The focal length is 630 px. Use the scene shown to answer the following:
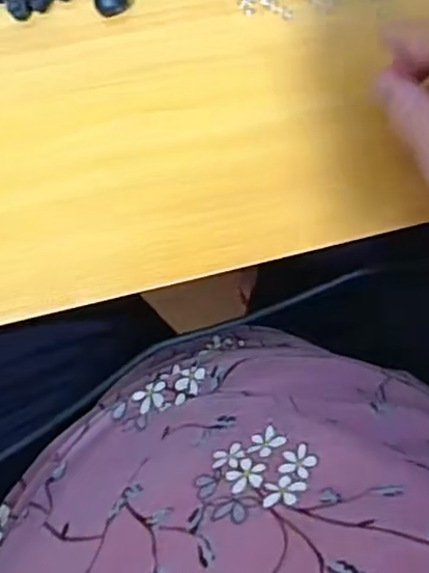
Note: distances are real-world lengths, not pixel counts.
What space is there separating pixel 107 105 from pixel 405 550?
9.25 inches

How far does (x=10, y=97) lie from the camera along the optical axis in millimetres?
321

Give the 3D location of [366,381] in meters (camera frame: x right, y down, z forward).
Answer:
(0.086, 0.050, 0.371)

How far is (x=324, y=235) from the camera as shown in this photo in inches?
13.37

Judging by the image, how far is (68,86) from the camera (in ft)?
1.053

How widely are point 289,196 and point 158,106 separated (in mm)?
86

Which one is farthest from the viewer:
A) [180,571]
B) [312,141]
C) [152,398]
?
[152,398]

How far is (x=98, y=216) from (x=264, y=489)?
0.494 ft

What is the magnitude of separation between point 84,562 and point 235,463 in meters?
0.071

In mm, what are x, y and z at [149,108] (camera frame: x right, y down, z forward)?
(-34, -94, 326)

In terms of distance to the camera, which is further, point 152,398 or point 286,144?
point 152,398

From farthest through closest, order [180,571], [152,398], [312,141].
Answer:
1. [152,398]
2. [312,141]
3. [180,571]

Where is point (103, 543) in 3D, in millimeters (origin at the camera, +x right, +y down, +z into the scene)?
(-44, 101, 297)

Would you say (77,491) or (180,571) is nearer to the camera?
(180,571)

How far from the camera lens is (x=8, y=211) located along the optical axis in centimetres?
33.1

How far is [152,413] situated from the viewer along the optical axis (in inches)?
14.68

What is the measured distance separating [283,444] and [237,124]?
15.8 cm

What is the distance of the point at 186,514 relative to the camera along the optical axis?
29.1 centimetres

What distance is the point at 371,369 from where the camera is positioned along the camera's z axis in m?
0.383

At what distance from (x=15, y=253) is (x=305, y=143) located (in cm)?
16.0

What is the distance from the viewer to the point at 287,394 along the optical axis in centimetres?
34.8

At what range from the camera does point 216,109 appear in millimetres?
329

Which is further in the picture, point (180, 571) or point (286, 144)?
point (286, 144)
